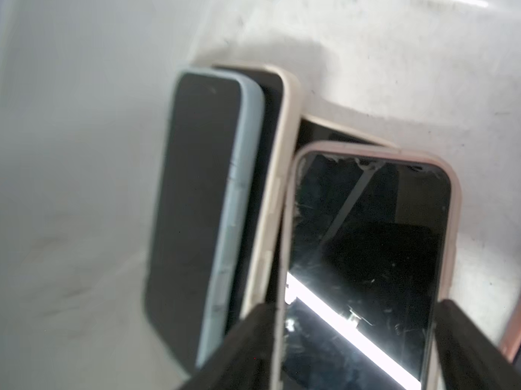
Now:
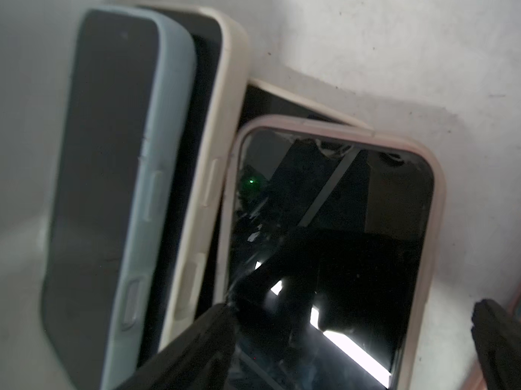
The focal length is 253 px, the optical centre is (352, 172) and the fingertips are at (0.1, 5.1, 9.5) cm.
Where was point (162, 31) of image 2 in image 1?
[243, 88]
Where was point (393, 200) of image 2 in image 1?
[418, 198]
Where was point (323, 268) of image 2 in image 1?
[363, 256]
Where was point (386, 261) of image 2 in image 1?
[415, 248]
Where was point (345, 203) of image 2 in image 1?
[377, 203]
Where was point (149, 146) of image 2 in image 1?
[236, 169]
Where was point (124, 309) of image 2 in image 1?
[215, 294]
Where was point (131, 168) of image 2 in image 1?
[221, 187]
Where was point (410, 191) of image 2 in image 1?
[431, 192]
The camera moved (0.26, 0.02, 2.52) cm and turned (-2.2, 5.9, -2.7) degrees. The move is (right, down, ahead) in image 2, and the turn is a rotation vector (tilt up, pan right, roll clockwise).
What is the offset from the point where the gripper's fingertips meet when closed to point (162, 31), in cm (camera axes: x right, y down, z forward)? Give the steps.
Same point in image 1: (243, 88)
Lens distortion: small
With the camera's turn undone = (243, 88) rotated by (2.2, -5.9, 2.7) degrees = (213, 66)
Shift in x = 213 - 162 = 51 px
Pixels from centre = 213 - 352 = -139 px
Depth = (focal length * move right - pixels from centre * move ahead) / shift = (253 * 0.26 - (-139) * 2.52) / 51 = (65.78 - (-350.28)) / 51 = 416.06 / 51 = 8.2 cm
Right of the camera: about -6.2 cm
Down from the camera: about -4.3 cm
From the fingertips = (right, down, depth) - fingertips = (-6.2, -4.3, 8.2) - (0.1, 5.1, 9.5) = (-6.3, -9.4, -1.3) cm
Is that point where the fingertips would close? no
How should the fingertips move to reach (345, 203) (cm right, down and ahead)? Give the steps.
Same point in image 1: (377, 203)
Lens distortion: small
With the camera's turn undone = (377, 203) rotated by (2.2, -5.9, 2.7) degrees = (350, 194)
Shift in y = 194 - 203 = -9 px, too small to triangulate
Depth: about 9.9 cm
Right of the camera = (x - centre x) * depth / focal length = (345 - 352) * 9.9 / 253 = -0.3 cm
Down from the camera = (y - centre y) * depth / focal length = (203 - 172) * 9.9 / 253 = 1.2 cm
From the fingertips = (right, down, depth) - fingertips = (-0.3, 1.2, 9.9) - (0.1, 5.1, 9.5) = (-0.4, -3.9, 0.4) cm
Is that point where the fingertips would close? no
